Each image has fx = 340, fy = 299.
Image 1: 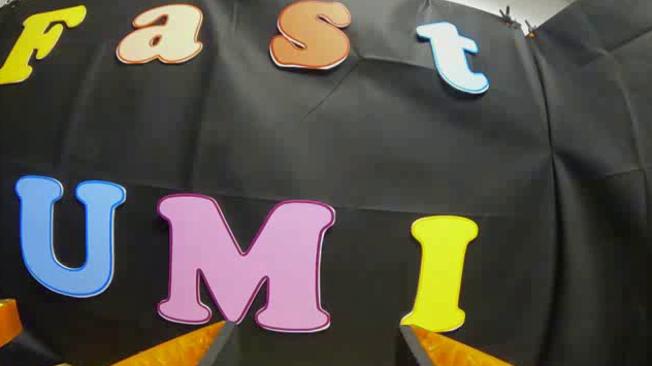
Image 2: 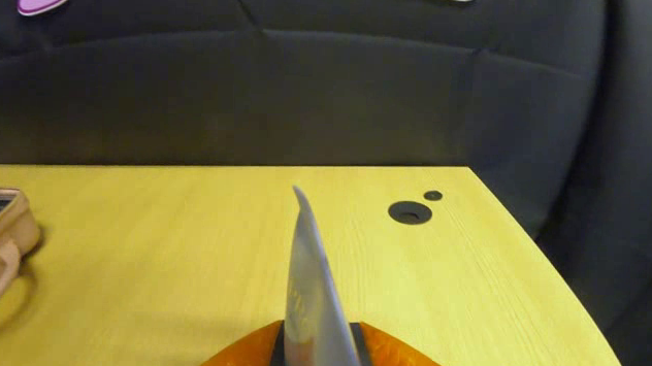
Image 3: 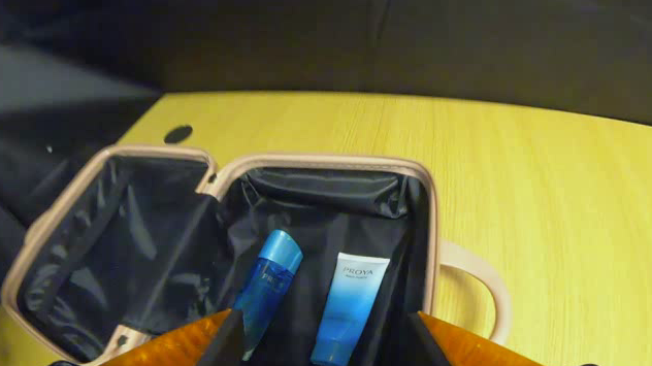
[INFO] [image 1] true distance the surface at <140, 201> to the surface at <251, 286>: 0.307 m.
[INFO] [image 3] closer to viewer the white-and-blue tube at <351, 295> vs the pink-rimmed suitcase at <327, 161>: The white-and-blue tube.
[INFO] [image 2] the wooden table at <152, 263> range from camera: 0.309 m.
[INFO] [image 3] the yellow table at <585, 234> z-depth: 0.301 m.
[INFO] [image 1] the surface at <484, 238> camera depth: 0.700 m.
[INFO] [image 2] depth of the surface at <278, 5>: 0.351 m.
